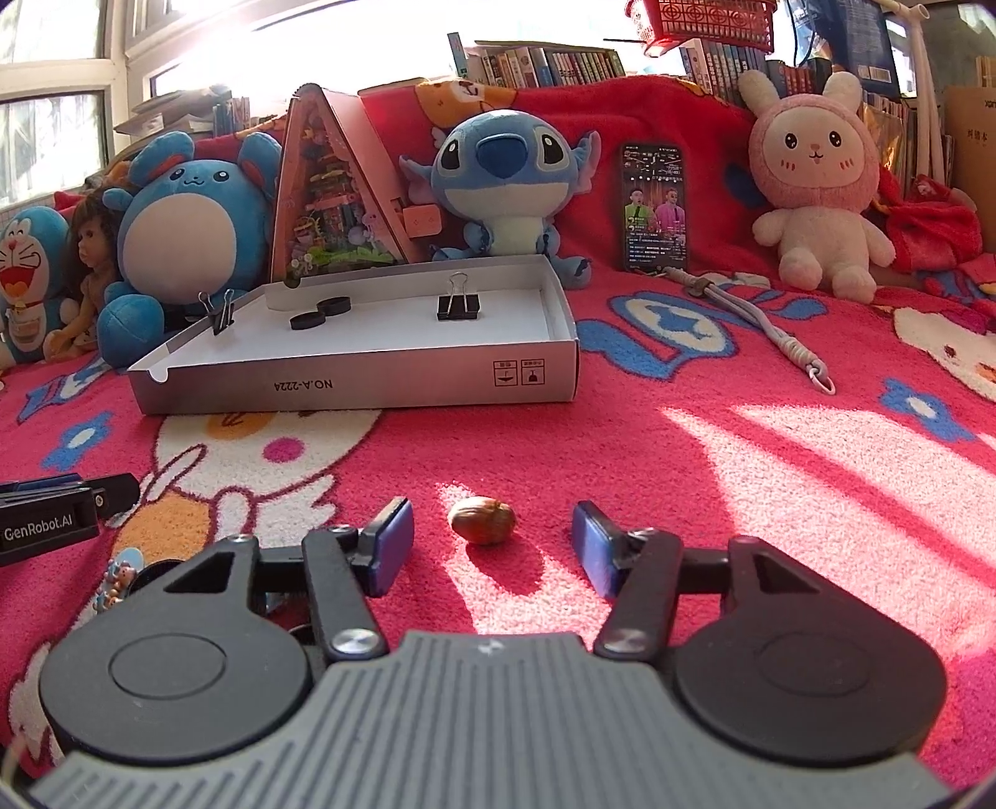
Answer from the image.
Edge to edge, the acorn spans 2.4 cm.
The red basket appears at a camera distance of 43.3 cm.
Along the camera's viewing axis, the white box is 23.7 cm out.
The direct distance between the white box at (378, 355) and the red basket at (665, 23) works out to 58.6 cm.
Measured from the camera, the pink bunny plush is 35.9 cm away.
